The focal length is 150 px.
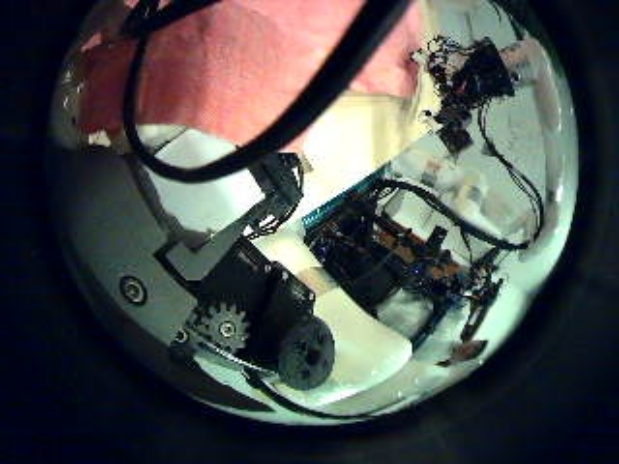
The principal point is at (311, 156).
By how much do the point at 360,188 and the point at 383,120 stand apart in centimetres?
22.0

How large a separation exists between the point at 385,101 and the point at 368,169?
0.480 ft

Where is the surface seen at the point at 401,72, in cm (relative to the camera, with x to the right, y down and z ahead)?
(18.8, -17.7, 25.0)

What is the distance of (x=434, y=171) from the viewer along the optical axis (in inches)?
13.30

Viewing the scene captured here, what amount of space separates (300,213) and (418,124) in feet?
1.54

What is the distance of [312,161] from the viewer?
20.7 cm

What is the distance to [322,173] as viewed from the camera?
0.23 meters

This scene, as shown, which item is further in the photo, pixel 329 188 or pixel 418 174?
pixel 418 174

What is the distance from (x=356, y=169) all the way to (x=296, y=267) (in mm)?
202

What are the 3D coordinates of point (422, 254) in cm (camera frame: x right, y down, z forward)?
(22.0, 19.4, 20.7)

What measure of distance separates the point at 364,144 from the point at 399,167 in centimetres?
25.8

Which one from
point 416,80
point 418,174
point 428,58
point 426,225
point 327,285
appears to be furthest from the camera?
point 426,225

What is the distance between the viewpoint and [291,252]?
0.20 meters

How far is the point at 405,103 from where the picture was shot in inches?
12.33

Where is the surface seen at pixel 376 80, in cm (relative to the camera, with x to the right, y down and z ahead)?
(10.6, -12.6, 21.3)

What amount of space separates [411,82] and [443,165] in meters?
0.25

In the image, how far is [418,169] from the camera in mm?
377

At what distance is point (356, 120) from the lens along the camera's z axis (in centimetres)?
23.1

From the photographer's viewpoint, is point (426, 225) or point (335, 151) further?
point (426, 225)

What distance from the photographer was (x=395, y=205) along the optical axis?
1.29 m

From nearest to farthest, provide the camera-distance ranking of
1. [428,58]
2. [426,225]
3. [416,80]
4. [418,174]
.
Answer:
[428,58], [416,80], [418,174], [426,225]

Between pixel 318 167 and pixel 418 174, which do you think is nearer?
pixel 318 167

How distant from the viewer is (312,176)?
21.8 centimetres
